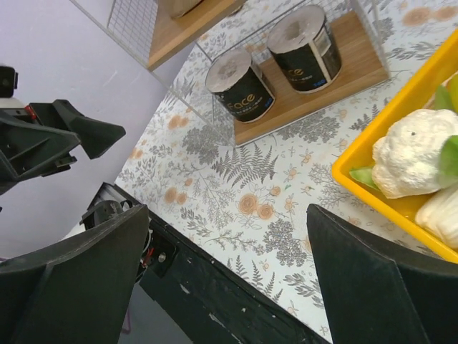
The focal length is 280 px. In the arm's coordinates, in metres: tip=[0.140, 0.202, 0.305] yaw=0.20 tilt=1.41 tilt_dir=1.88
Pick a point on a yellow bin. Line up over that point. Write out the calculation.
Yellow bin: at (441, 66)
Spot straight below the gripper: (358, 280)
Gap right in the picture ≈ 0.165 m
Gap up in the picture ≈ 0.245 m
Picture right, in the arm's axes = (cos(yaw), sin(yaw)) = (cos(0.20), sin(0.20)) = (0.980, 0.199)
Picture up, in the arm's axes = (-sin(yaw), cos(yaw)) = (-0.199, 0.980)
Move = gap right · picture right + gap up · picture up = 0.165 · (0.980, 0.199) + 0.245 · (-0.199, 0.980) = (0.113, 0.273) m
New position = tip + move = (0.140, 0.202) + (0.113, 0.273) = (0.253, 0.475) m
Distance to move = √(0.113² + 0.273²) = 0.295 m
Already lined up (within 0.02 m)? 0.295 ≥ 0.02, so no
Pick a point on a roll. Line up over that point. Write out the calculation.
Roll: at (301, 41)
Spot straight below the gripper: (358, 280)
Gap right in the picture ≈ 0.013 m (measured in the arm's xy plane; from this camera angle, the point appears left of the landing spot)
Gap up in the picture ≈ 0.332 m
Picture right, in the arm's axes = (cos(yaw), sin(yaw)) = (cos(0.20), sin(0.20)) = (0.980, 0.199)
Picture up, in the arm's axes = (-sin(yaw), cos(yaw)) = (-0.199, 0.980)
Move = gap right · picture right + gap up · picture up = 0.013 · (0.980, 0.199) + 0.332 · (-0.199, 0.980) = (-0.053, 0.328) m
New position = tip + move = (0.140, 0.202) + (-0.053, 0.328) = (0.087, 0.530) m
Distance to move = √((-0.053)² + 0.328²) = 0.332 m
Already lined up (within 0.02 m)? 0.332 ≥ 0.02, so no
